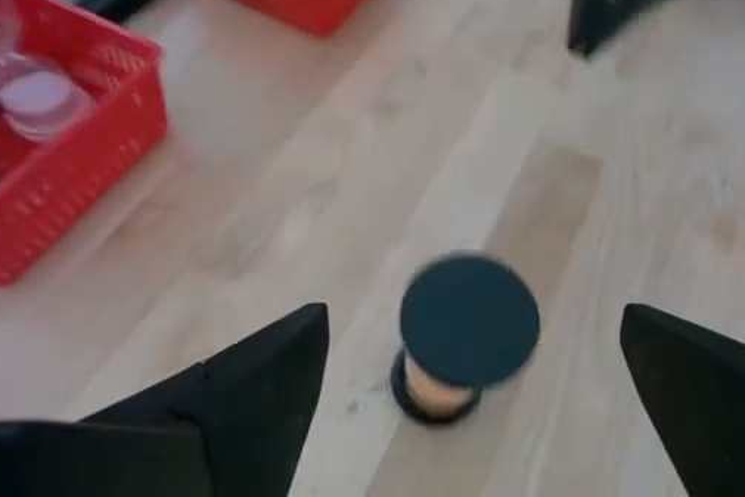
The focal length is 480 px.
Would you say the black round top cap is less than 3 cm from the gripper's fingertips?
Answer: no
